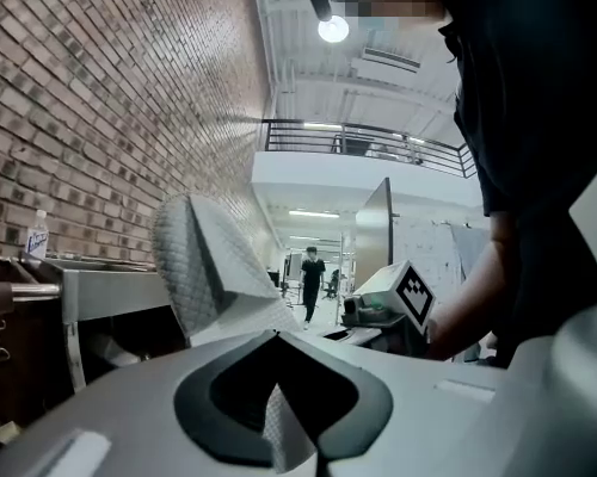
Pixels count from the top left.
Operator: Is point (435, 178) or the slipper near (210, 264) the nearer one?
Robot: The slipper near (210, 264).
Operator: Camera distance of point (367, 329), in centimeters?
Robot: 17.5 centimeters.
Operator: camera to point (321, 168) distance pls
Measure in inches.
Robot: 115.2 inches.
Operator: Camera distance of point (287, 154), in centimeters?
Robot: 294.0 centimeters.
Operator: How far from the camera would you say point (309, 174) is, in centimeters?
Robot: 289.9 centimeters.
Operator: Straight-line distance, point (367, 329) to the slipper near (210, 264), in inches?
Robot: 6.7 inches.
